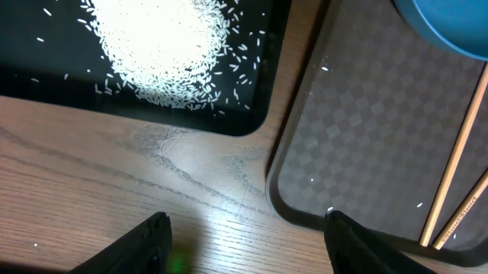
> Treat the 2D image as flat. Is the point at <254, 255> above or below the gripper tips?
below
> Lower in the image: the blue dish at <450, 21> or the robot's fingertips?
the robot's fingertips
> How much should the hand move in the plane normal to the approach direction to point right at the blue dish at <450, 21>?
right by 19.5 cm; up by 6.9 cm
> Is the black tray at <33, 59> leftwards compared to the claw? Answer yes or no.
yes
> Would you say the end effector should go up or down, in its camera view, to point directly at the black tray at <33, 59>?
up
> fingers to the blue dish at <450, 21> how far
about 28.0 cm
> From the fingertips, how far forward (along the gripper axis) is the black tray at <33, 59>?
about 15.4 cm
